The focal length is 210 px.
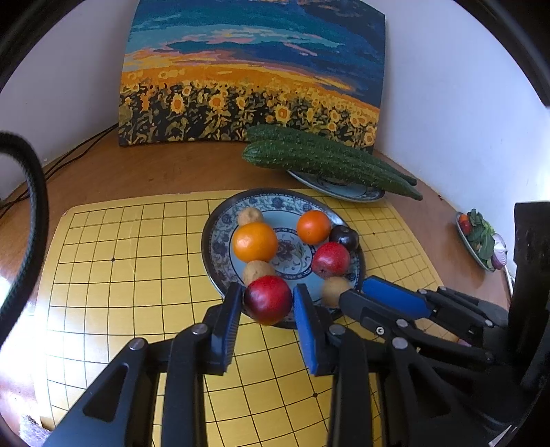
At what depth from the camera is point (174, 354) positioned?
0.060 m

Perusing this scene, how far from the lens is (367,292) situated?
0.480ft

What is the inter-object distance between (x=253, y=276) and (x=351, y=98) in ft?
1.261

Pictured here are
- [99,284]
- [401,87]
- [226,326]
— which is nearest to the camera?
[226,326]

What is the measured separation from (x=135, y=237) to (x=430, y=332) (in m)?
0.321

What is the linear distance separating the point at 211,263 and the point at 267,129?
196mm

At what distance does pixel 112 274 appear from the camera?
0.142m

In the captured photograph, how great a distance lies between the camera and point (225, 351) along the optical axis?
0.229 ft

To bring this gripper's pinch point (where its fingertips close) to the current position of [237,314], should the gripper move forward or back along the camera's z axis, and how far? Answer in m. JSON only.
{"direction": "back", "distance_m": 0.036}

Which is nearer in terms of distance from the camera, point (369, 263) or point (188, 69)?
point (369, 263)

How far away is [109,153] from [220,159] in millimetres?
194

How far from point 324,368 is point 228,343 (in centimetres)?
3.8

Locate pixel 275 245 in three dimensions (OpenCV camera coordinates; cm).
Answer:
(0.7, 0.9, 16.4)

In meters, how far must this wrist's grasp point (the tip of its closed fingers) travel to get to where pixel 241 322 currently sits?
0.039

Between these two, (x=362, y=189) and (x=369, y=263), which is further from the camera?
(x=362, y=189)

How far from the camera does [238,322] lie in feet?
0.311

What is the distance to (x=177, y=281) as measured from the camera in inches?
6.09

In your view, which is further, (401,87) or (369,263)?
(401,87)

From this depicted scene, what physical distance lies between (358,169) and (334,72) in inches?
8.69

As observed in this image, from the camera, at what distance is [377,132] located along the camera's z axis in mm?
450

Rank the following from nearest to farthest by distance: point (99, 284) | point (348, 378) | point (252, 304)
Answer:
point (348, 378) → point (252, 304) → point (99, 284)

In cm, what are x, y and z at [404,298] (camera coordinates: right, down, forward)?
(9.9, 4.7, 12.3)

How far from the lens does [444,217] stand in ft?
1.136

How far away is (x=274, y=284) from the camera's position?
114 millimetres

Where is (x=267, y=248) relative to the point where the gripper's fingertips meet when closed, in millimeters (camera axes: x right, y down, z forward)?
(1, -24, 28)

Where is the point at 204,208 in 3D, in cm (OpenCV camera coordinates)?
(-6.5, -2.7, 21.1)

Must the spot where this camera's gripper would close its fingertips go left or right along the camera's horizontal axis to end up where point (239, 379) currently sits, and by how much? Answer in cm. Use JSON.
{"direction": "left", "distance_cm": 1.9}
